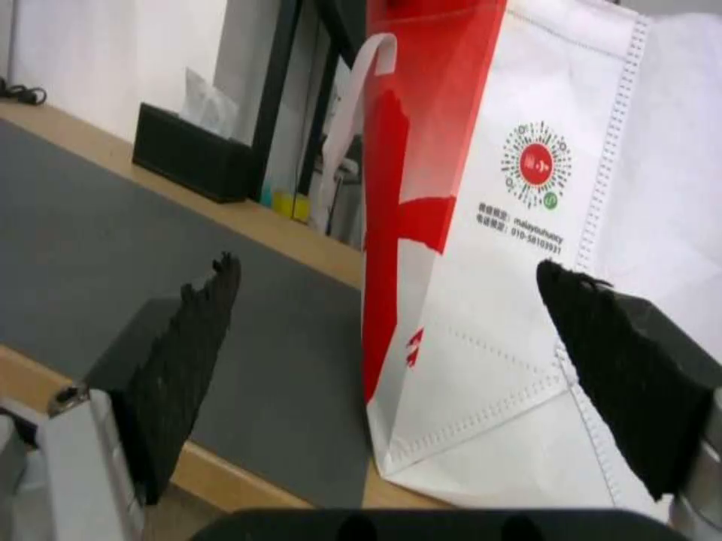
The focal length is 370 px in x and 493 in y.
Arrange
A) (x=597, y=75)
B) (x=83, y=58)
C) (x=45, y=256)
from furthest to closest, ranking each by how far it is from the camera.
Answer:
1. (x=83, y=58)
2. (x=45, y=256)
3. (x=597, y=75)

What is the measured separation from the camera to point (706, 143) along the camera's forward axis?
225 millimetres

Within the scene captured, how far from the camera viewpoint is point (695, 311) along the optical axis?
24.0 cm

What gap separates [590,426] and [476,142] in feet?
0.559

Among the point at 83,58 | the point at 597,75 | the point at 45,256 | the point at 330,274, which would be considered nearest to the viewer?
the point at 597,75

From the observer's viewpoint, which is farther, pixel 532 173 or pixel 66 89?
pixel 66 89

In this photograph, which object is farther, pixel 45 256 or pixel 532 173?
pixel 45 256

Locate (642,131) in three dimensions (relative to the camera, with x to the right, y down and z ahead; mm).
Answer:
(180, -66, 230)

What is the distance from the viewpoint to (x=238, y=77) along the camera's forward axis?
3.213ft

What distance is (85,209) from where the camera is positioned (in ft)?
1.468

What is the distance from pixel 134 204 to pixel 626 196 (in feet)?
1.880

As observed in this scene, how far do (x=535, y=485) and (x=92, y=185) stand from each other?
0.601 meters

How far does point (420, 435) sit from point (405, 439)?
0.44 inches

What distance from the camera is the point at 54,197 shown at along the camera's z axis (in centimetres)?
43.8

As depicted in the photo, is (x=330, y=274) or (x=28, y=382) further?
(x=330, y=274)

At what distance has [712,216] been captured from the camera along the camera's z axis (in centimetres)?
23.1

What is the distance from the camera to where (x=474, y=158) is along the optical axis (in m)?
0.245

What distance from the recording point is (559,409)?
10.04 inches

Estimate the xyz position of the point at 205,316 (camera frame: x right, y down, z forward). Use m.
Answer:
(-0.045, 0.011, 0.105)

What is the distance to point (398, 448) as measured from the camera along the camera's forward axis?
0.869ft

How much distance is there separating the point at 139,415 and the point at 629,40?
29.3 centimetres

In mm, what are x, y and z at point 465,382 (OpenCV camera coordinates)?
(74, 61, 258)

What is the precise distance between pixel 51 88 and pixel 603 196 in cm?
124.7
